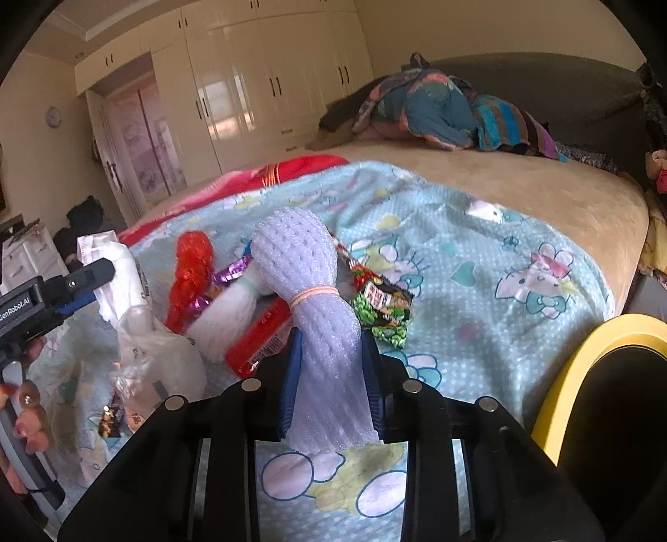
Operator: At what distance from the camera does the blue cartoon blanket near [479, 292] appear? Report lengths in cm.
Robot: 20 cm
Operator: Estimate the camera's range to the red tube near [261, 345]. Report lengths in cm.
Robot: 17 cm
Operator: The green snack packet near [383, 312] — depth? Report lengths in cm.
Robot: 19 cm
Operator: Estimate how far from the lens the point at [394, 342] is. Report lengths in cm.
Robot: 17 cm
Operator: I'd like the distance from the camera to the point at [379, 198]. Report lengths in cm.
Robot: 41 cm
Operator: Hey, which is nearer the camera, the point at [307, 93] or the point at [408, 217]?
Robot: the point at [408, 217]
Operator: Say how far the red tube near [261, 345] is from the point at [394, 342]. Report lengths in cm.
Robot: 9 cm
